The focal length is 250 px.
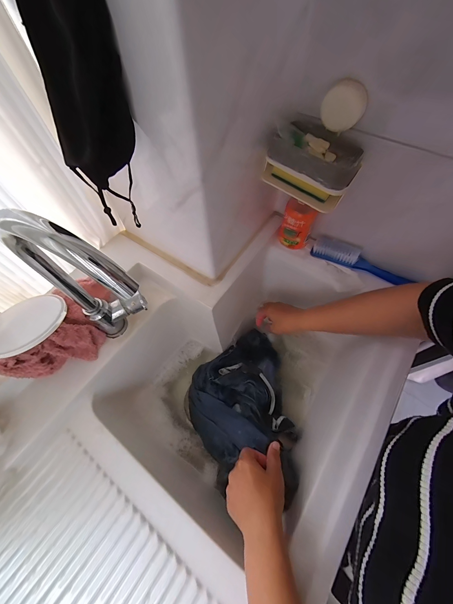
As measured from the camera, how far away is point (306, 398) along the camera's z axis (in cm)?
55.4

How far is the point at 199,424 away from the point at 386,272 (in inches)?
19.18

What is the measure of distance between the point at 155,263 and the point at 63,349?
0.724ft

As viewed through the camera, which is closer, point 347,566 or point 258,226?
point 347,566

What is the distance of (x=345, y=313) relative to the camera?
0.42 m

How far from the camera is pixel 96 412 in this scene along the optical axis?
17.13 inches

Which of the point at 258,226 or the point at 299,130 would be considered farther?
the point at 258,226

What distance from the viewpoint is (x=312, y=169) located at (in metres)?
0.32

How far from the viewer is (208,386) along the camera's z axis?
0.55 meters

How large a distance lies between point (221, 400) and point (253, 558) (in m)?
0.26

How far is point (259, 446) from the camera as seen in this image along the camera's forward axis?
0.43 meters

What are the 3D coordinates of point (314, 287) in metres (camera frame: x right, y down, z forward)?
(0.187, -0.032, 0.523)

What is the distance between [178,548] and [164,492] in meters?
0.06

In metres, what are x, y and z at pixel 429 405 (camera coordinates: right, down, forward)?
(0.901, 0.454, 1.114)

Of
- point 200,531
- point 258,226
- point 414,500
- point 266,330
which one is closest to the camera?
point 414,500

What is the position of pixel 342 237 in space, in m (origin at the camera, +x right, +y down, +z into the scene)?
(0.234, -0.131, 0.491)

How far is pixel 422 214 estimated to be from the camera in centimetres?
38.3

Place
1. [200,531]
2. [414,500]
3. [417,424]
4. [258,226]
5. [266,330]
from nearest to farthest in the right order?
[414,500], [417,424], [200,531], [258,226], [266,330]

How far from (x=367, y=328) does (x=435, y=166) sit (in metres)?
0.24

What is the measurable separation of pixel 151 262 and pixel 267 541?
46.4cm

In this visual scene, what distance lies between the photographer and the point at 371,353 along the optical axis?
1.590 ft

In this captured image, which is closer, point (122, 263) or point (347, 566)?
point (347, 566)

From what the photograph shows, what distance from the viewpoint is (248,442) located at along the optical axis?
451mm
